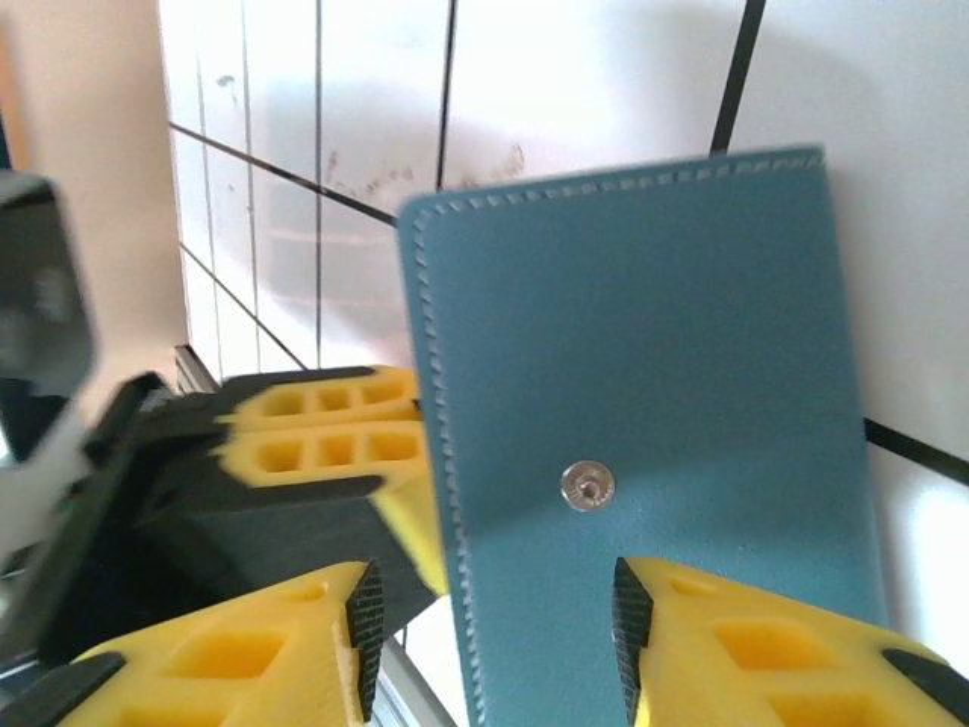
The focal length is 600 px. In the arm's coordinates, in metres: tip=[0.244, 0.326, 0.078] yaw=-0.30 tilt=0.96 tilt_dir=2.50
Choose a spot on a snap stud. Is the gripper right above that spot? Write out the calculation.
Snap stud: pixel (589, 483)
Spot straight below the gripper: (568, 560)
Gap right in the image ≈ 0.000 m
Gap up in the image ≈ 0.014 m
Image right, in the arm's axes = (cos(yaw), sin(yaw)) = (cos(-0.30), sin(-0.30)) = (0.955, -0.296)
Image up, in the arm's axes = (-sin(yaw), cos(yaw)) = (0.296, 0.955)
Move = gap right × image right + gap up × image up = 0.000 × (0.955, -0.296) + 0.014 × (0.296, 0.955) = (0.004, 0.013) m
Goal = tip + move = (0.244, 0.326) + (0.004, 0.013) = (0.248, 0.339) m
Distance to move = √(0.004² + 0.013²) = 0.014 m
Lined up (within 0.02 m)? 0.014 < 0.02, so yes
